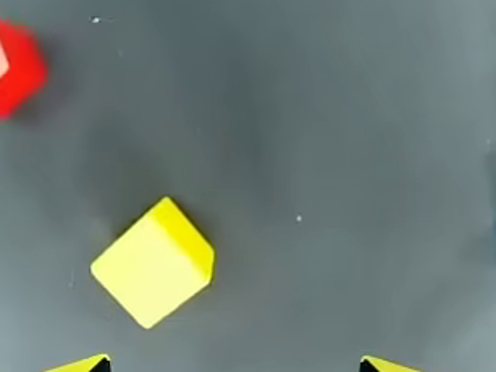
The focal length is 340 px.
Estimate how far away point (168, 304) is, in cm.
11.3
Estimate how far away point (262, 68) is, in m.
0.120
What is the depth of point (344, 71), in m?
0.120
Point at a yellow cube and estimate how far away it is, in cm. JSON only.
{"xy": [159, 262], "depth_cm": 10.9}
